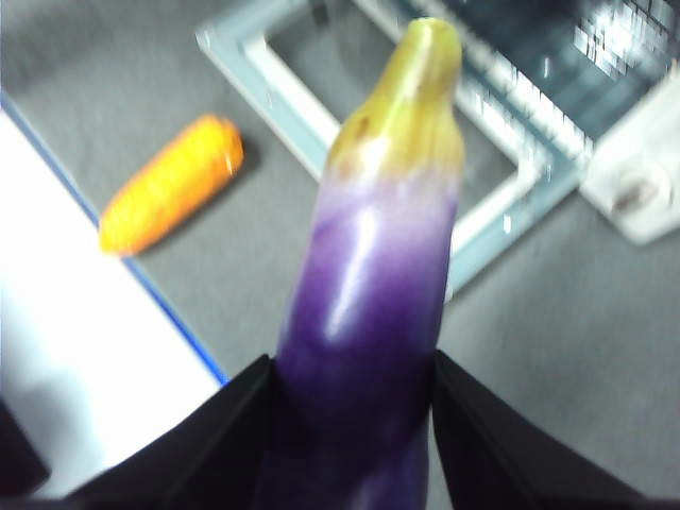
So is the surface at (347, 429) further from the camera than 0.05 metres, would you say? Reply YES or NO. YES
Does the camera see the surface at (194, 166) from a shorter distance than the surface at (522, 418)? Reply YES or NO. NO
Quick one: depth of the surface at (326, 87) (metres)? 0.436
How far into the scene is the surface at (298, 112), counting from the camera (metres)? 0.411
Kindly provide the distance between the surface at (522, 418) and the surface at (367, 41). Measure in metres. 0.429
